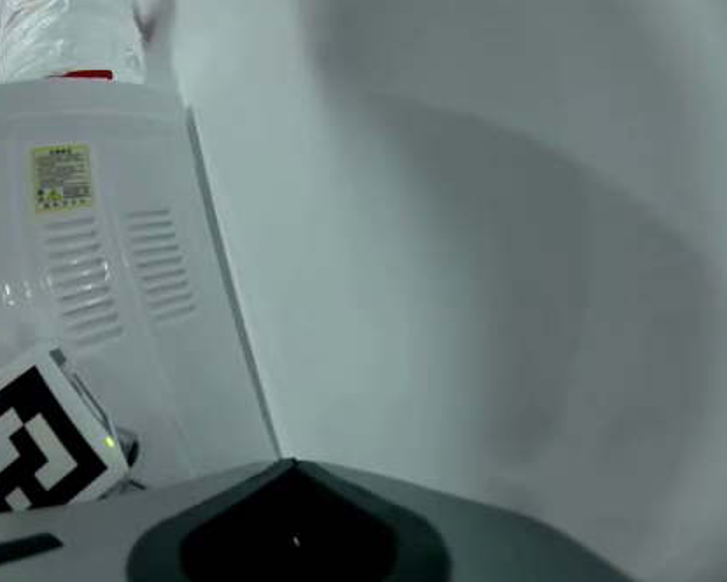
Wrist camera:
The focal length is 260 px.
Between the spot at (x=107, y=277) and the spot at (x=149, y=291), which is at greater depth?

Probably the spot at (x=149, y=291).

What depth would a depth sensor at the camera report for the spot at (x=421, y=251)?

Close to 18.0 centimetres.

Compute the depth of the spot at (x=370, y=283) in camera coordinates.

The spot at (x=370, y=283) sits about 20.3 centimetres away.

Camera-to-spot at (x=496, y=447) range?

I'd estimate 17.1 centimetres.

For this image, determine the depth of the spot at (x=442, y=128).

Its depth is about 15.8 centimetres.

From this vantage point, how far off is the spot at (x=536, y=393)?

Somewhere near 15.5 centimetres.

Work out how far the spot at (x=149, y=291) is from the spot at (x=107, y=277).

Just about 4.4 centimetres.

